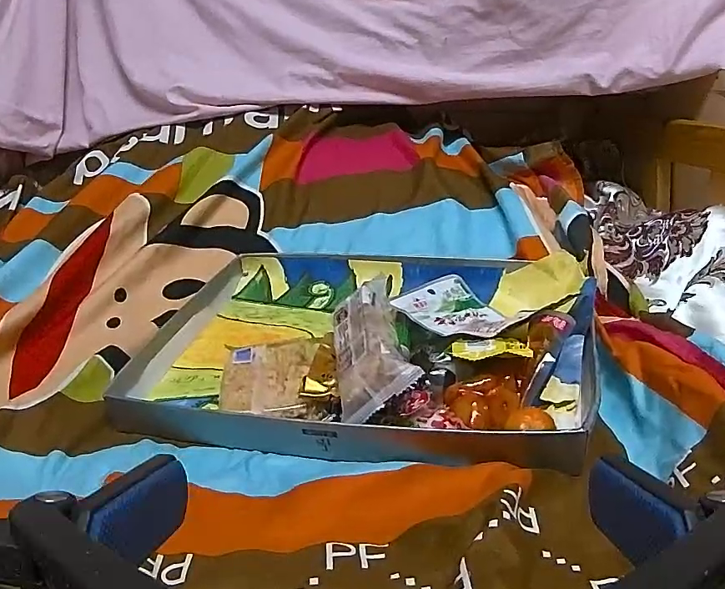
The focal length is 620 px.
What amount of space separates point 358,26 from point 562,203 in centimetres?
36.4

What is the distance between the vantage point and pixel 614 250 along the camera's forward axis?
1.961ft

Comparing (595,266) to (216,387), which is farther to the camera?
(595,266)

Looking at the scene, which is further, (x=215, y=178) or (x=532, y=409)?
(x=215, y=178)

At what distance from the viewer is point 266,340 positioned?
1.818ft

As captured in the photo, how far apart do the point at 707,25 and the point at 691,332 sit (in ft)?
1.55

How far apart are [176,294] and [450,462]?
36.2cm

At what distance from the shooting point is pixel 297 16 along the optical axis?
0.81 metres

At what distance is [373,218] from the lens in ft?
2.22

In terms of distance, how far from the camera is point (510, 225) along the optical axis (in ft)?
2.11

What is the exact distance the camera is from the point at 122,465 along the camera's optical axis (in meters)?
0.40

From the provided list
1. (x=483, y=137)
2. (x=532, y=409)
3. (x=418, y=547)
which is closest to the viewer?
(x=418, y=547)

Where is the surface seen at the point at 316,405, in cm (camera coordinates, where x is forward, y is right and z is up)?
(42.5, -3.2, -7.6)

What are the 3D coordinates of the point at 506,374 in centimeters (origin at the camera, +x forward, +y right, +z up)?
(40.5, 9.6, -5.3)

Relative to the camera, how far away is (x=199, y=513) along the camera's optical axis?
0.35 meters

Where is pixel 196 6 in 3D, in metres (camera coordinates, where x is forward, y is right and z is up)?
(0.864, -0.258, 0.442)

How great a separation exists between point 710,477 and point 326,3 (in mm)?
755

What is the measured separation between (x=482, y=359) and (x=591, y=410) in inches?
3.42

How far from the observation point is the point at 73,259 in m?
0.59

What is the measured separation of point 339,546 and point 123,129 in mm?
762

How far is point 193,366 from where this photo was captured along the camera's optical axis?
526mm

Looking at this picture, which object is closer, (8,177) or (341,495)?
(341,495)

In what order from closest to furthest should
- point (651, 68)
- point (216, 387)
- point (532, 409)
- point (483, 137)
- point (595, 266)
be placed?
point (532, 409) < point (216, 387) < point (595, 266) < point (651, 68) < point (483, 137)
